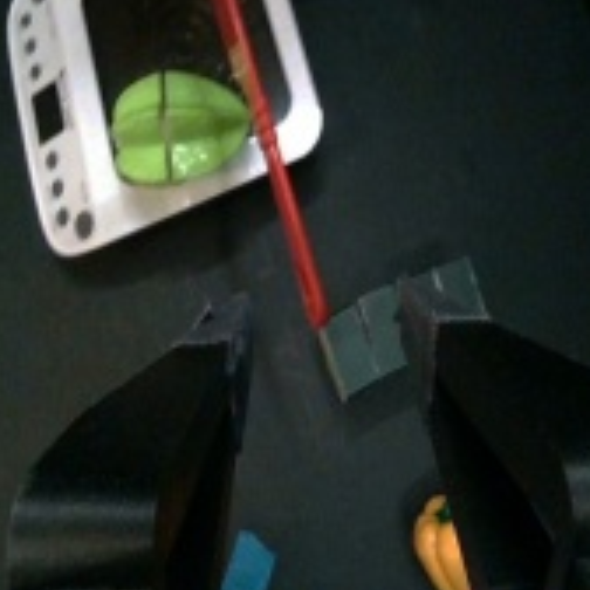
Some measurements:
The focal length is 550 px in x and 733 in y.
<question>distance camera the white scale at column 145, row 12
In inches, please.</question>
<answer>Somewhere near 13.2 inches.</answer>
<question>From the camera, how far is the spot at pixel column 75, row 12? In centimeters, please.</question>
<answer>Looks like 33.2 centimeters.</answer>
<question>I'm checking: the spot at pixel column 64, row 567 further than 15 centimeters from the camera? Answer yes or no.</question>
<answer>no</answer>
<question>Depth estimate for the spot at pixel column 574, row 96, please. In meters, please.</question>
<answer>About 0.359 meters.</answer>
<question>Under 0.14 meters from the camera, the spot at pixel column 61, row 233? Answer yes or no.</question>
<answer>no</answer>
